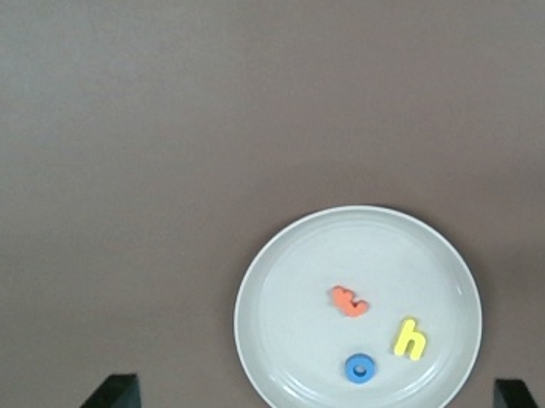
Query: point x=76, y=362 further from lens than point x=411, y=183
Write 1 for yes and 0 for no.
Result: 1
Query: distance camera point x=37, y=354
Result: 0.547 meters
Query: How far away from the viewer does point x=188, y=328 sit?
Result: 0.524 meters
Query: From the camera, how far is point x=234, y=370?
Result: 0.526 meters
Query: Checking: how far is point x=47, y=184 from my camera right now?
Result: 0.514 meters
